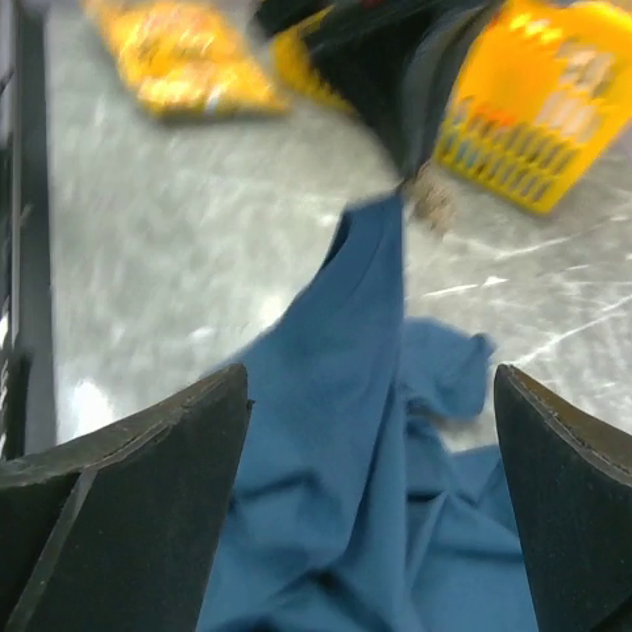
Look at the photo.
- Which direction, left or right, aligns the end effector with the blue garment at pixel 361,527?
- Left.
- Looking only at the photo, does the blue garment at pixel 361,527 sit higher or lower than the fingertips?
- Lower.
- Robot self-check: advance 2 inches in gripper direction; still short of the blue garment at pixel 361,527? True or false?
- False.
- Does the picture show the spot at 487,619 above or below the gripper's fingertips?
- Below.
